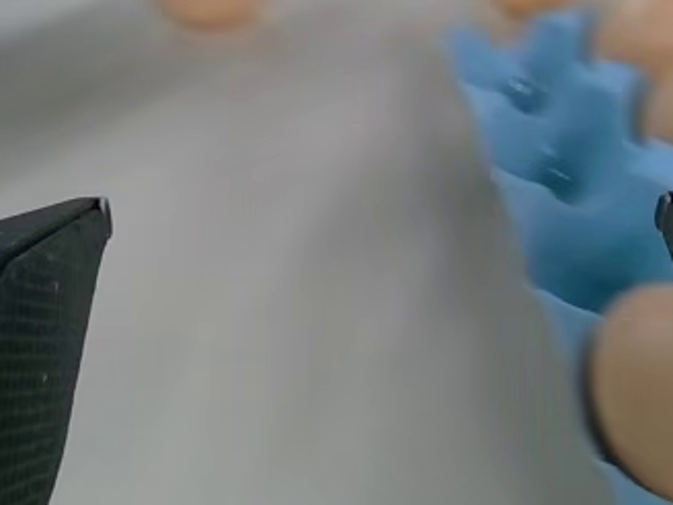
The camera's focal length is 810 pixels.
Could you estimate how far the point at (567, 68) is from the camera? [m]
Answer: roughly 0.297 m
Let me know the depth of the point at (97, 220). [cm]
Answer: roughly 10.0 cm
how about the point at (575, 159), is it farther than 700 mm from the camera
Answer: no
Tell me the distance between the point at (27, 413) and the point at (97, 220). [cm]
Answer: roughly 2.8 cm
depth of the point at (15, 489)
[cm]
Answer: roughly 7.7 cm
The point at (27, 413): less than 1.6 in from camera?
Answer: no
